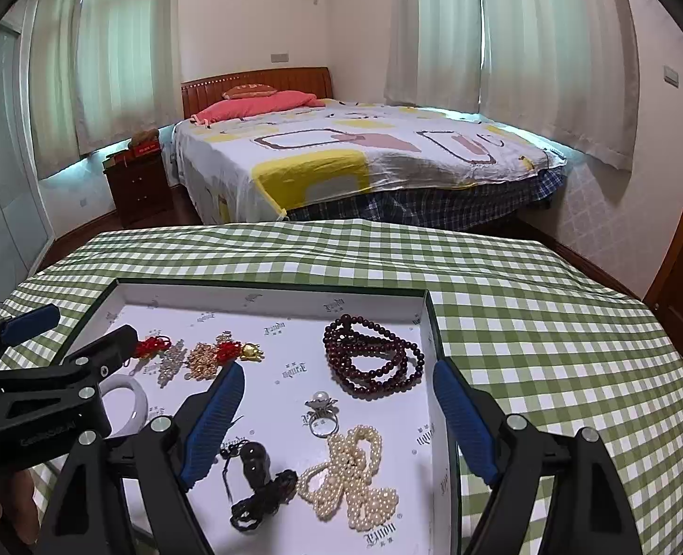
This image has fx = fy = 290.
**Ranking the spot at pixel [326, 484] and the spot at pixel [264, 339] by distance from the camera, which comes out farther?**
the spot at pixel [264, 339]

**Ranking the spot at pixel [350, 146] and the spot at pixel [179, 163] by distance from the camera, which comes out farther?**
the spot at pixel [179, 163]

**Ranking the spot at pixel [423, 521] and the spot at pixel [318, 338] by distance from the camera, which comes out farther?**
the spot at pixel [318, 338]

**For this image, determine the depth of the spot at pixel [495, 128]. Give it in millimeters.**
1134 mm

**What distance separates the spot at pixel [326, 484] from the spot at pixel [350, 146]? Give it in millimeters.**
555 mm

**Give the 3D distance separating the spot at pixel [179, 163] and the spot at pixel [495, 128]. Give it in millimeters.**
1840 mm

